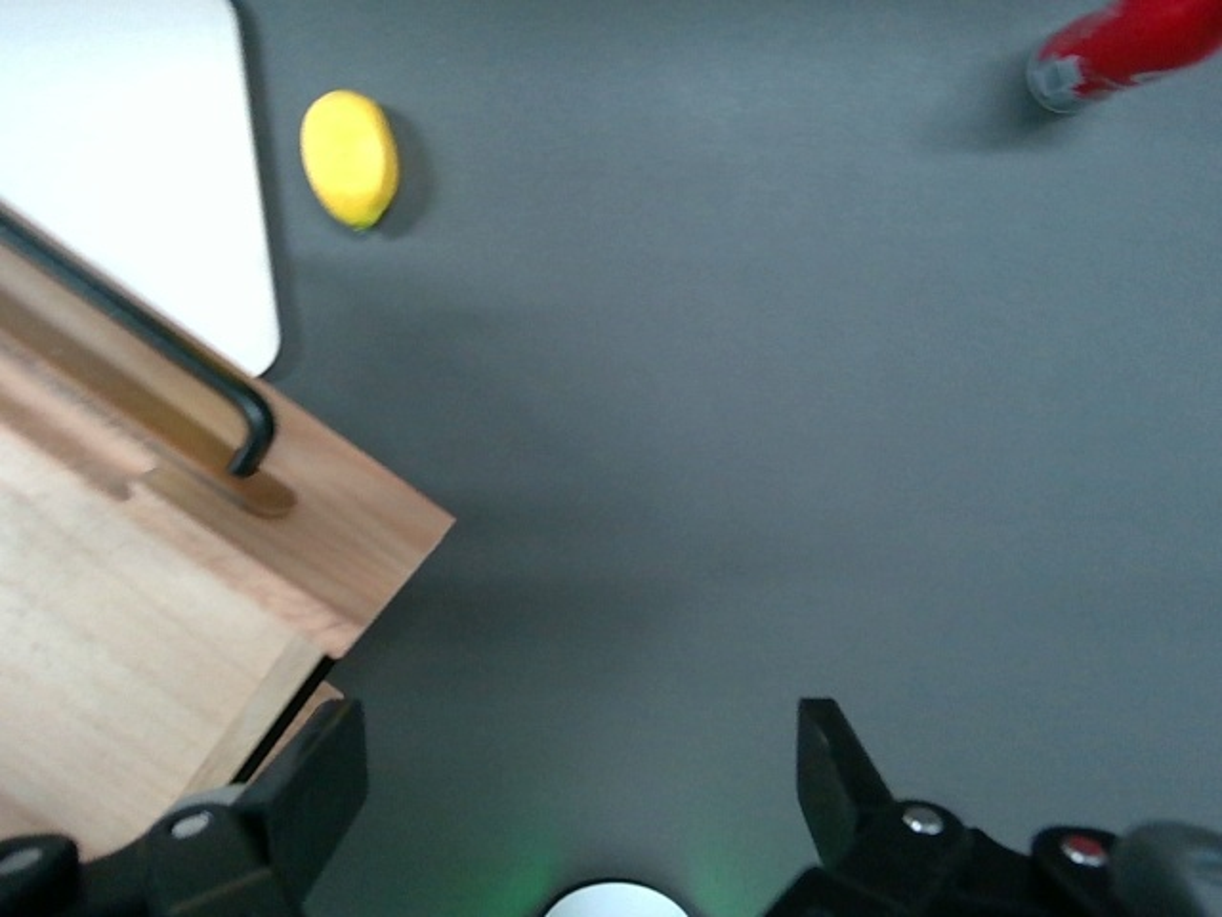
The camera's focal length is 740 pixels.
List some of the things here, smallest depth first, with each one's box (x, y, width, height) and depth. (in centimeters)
wooden box: [0, 210, 453, 648], 36.1 cm
red can: [1027, 0, 195, 113], 39.9 cm
yellow lemon: [300, 90, 99, 139], 46.8 cm
white board: [0, 0, 279, 374], 50.3 cm

